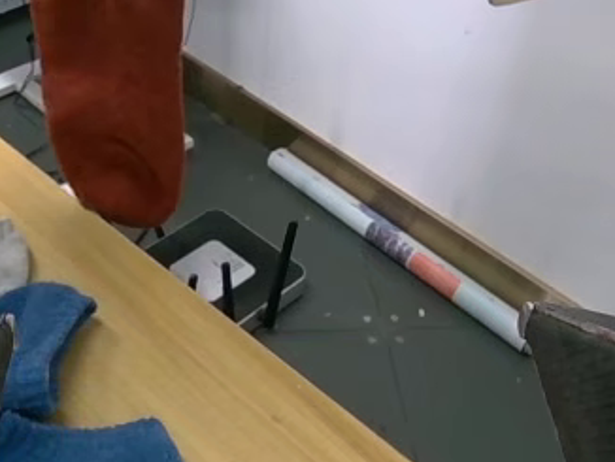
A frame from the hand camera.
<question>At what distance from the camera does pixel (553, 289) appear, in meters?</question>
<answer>1.142m</answer>
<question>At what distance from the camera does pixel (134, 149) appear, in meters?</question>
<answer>0.396m</answer>
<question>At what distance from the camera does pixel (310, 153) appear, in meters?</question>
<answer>1.401m</answer>
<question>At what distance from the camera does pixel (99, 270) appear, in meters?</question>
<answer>0.385m</answer>
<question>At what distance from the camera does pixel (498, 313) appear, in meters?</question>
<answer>1.161m</answer>
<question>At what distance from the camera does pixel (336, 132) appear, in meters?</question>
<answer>1.336m</answer>
